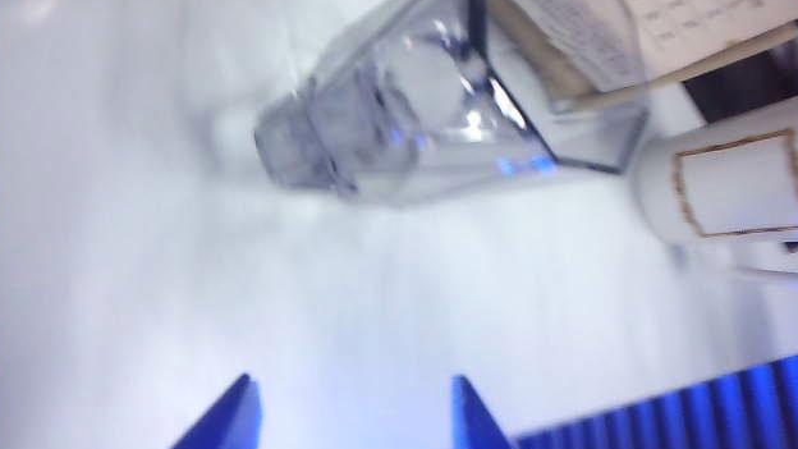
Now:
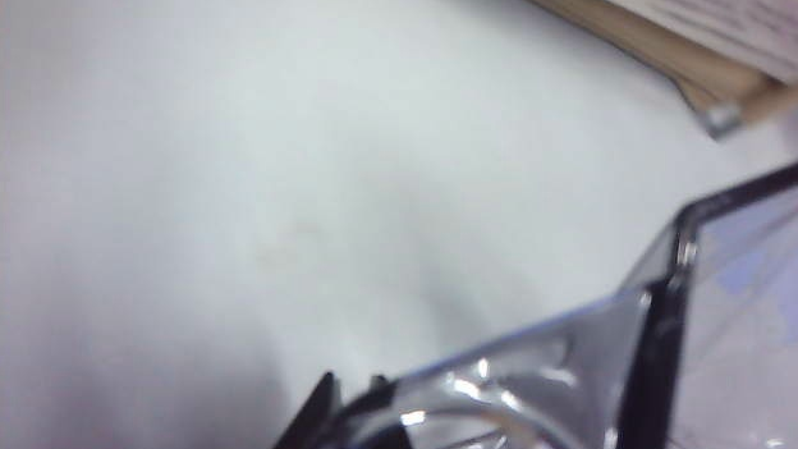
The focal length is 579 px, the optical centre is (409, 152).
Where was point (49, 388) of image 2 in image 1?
[176, 83]
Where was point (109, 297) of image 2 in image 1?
[214, 52]
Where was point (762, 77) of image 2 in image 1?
[590, 85]
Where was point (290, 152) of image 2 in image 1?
[321, 20]
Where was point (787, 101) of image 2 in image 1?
[599, 103]
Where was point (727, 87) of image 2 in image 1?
[570, 88]
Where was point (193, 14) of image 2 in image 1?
out of view
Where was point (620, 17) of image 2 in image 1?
[523, 20]
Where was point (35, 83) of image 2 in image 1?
out of view
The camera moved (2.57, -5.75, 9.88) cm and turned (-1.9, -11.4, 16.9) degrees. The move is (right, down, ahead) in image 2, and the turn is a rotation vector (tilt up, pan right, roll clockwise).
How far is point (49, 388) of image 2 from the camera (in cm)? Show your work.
Same point in image 1: (176, 83)
Lens distortion: small
With the camera's turn undone = (176, 83) rotated by (1.9, 11.4, -16.9) degrees = (288, 119)
Shift in y = 119 - 388 = -269 px
Pixels from centre = 119 - 152 = -33 px
Depth = (focal length * move down - pixels from centre * move ahead) / shift = (579 * (-5.75) - (-33) * 9.88) / (-269) = (-3329.25 - (-326.04)) / (-269) = -3003.21 / (-269) = 11.2 cm
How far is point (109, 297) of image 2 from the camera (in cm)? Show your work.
Same point in image 1: (214, 52)
Lens distortion: small
With the camera's turn undone = (214, 52) rotated by (1.9, 11.4, -16.9) degrees = (312, 80)
Shift in y = 80 - 297 = -217 px
Pixels from centre = 80 - 152 = -72 px
Depth = (focal length * move down - pixels from centre * move ahead) / shift = (579 * (-5.75) - (-72) * 9.88) / (-217) = (-3329.25 - (-711.36)) / (-217) = -2617.89 / (-217) = 12.1 cm
